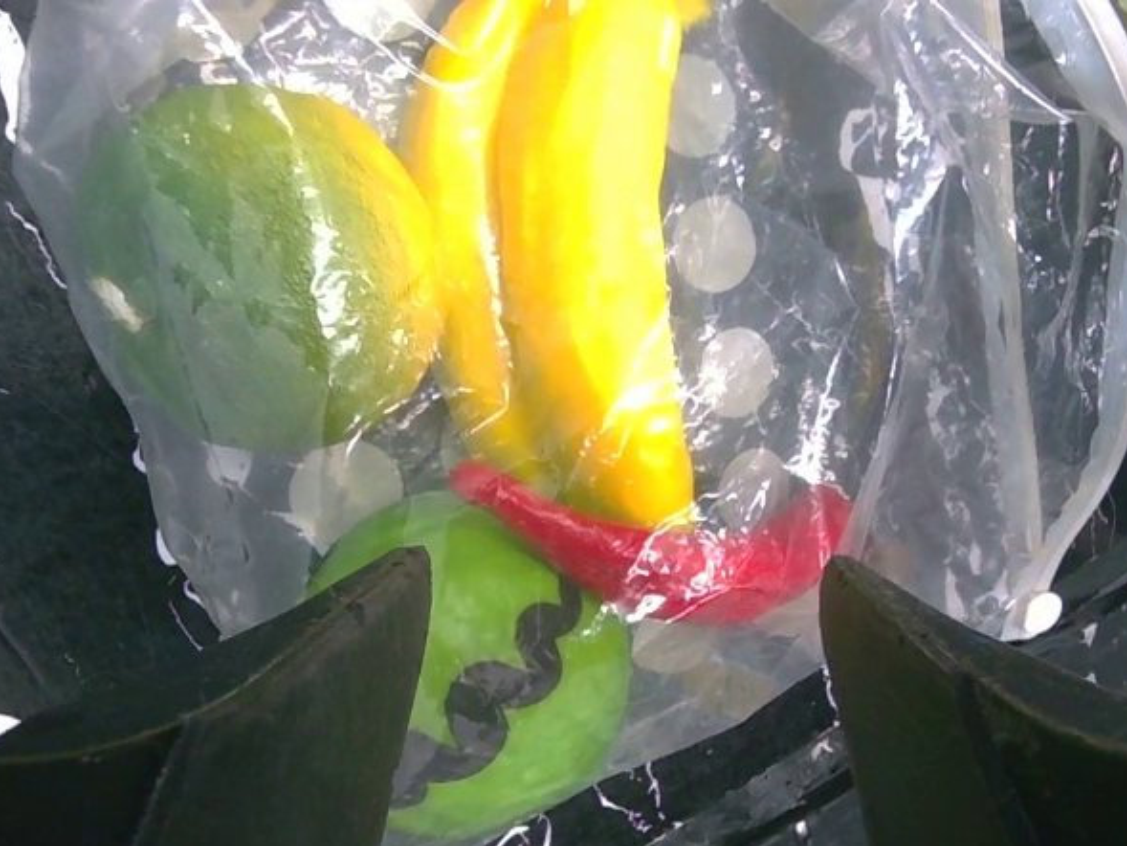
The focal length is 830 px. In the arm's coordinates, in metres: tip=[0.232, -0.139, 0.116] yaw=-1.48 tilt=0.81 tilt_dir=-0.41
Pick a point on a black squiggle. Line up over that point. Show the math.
Black squiggle: pixel (494, 688)
Spot straight below the gripper: (545, 517)
Error right in the picture ≈ -0.017 m
Error up in the picture ≈ -0.032 m
Picture right, in the arm's axes = (cos(yaw), sin(yaw)) = (cos(-1.48), sin(-1.48)) = (0.091, -0.996)
Picture up, in the arm's axes = (-sin(yaw), cos(yaw)) = (0.996, 0.091)
Move = error right × picture right + error up × picture up = -0.017 × (0.091, -0.996) + (-0.032) × (0.996, 0.091) = (-0.033, 0.014) m
Goal = tip + move = (0.232, -0.139) + (-0.033, 0.014) = (0.199, -0.125) m
Length of the move = √((-0.033)² + 0.014²) = 0.036 m
Lined up before the move (within 0.02 m)? 0.036 ≥ 0.02, so no
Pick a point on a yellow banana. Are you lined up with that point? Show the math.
Yellow banana: pixel (578, 148)
Spot straight below the gripper: (545, 517)
Error right in the picture ≈ 0.007 m
Error up in the picture ≈ 0.078 m
Picture right, in the arm's axes = (cos(yaw), sin(yaw)) = (cos(-1.48), sin(-1.48)) = (0.091, -0.996)
Picture up, in the arm's axes = (-sin(yaw), cos(yaw)) = (0.996, 0.091)
Move = error right × picture right + error up × picture up = 0.007 × (0.091, -0.996) + 0.078 × (0.996, 0.091) = (0.078, 0.000) m
Goal = tip + move = (0.232, -0.139) + (0.078, 0.000) = (0.310, -0.139) m
Length of the move = √(0.078² + 0.000²) = 0.078 m
Lined up (within 0.02 m)? 0.078 ≥ 0.02, so no
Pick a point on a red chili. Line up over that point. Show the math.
Red chili: pixel (697, 575)
Spot straight below the gripper: (545, 517)
Error right in the picture ≈ 0.035 m
Error up in the picture ≈ -0.016 m
Picture right, in the arm's axes = (cos(yaw), sin(yaw)) = (cos(-1.48), sin(-1.48)) = (0.091, -0.996)
Picture up, in the arm's axes = (-sin(yaw), cos(yaw)) = (0.996, 0.091)
Move = error right × picture right + error up × picture up = 0.035 × (0.091, -0.996) + (-0.016) × (0.996, 0.091) = (-0.013, -0.036) m
Goal = tip + move = (0.232, -0.139) + (-0.013, -0.036) = (0.219, -0.175) m
Length of the move = √((-0.013)² + (-0.036)²) = 0.038 m
Lined up before the move (within 0.02 m)? 0.038 ≥ 0.02, so no
